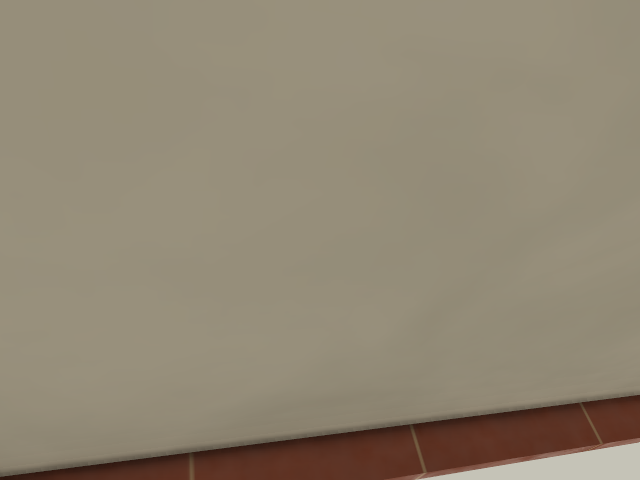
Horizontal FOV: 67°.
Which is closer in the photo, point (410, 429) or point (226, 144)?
point (226, 144)

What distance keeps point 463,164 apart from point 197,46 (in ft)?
0.722

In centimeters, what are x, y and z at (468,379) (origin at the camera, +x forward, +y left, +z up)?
(79.9, -24.7, -23.2)

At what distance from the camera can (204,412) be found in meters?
0.690

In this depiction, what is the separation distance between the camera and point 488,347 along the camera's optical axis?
702mm

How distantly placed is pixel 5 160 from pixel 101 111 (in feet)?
0.237

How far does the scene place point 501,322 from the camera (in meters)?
0.640

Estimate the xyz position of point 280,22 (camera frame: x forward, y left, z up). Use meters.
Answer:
(0.262, 0.022, 0.118)

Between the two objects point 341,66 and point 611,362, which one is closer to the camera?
point 341,66

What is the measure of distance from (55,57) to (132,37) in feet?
0.138

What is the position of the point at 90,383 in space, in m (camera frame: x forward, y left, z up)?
(0.552, 0.264, -0.165)

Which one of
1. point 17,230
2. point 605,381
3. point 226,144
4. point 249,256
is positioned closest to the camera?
point 226,144

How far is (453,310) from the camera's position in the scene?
0.583 m

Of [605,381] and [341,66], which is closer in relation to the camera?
[341,66]

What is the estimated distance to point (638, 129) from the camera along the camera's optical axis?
0.387 metres

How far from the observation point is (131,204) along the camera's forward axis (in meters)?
0.346

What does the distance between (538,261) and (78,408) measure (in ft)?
1.891

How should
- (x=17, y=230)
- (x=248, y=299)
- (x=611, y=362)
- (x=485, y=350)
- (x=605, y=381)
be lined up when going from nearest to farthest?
(x=17, y=230) < (x=248, y=299) < (x=485, y=350) < (x=611, y=362) < (x=605, y=381)

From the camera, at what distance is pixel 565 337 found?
2.397 feet

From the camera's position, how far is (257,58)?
27.6cm

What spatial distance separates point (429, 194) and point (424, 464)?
0.688 metres

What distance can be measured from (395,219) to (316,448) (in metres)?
0.609

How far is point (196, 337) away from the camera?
515 mm
